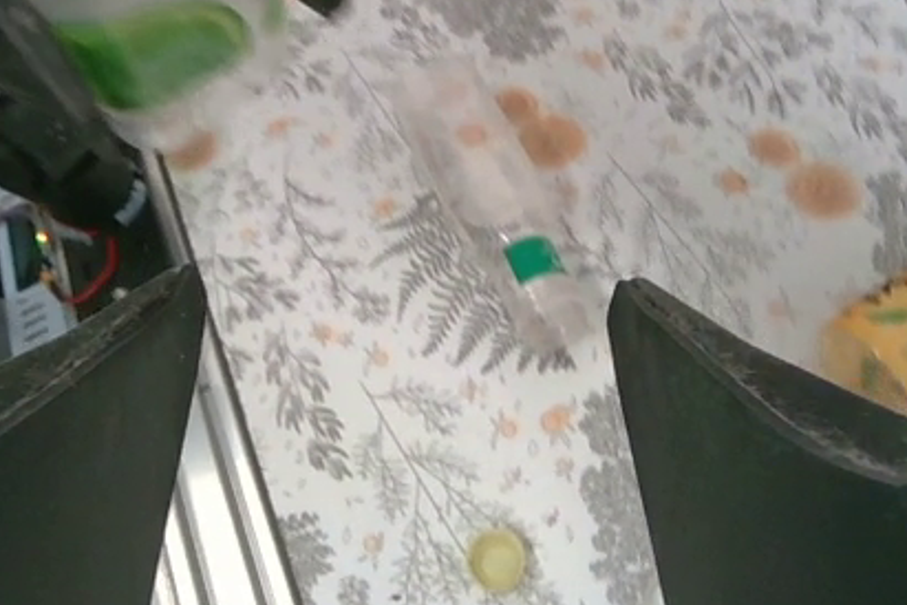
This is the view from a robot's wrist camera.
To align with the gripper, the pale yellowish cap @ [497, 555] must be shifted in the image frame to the left.
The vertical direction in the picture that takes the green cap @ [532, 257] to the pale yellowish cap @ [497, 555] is down.
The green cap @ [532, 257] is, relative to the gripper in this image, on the right.
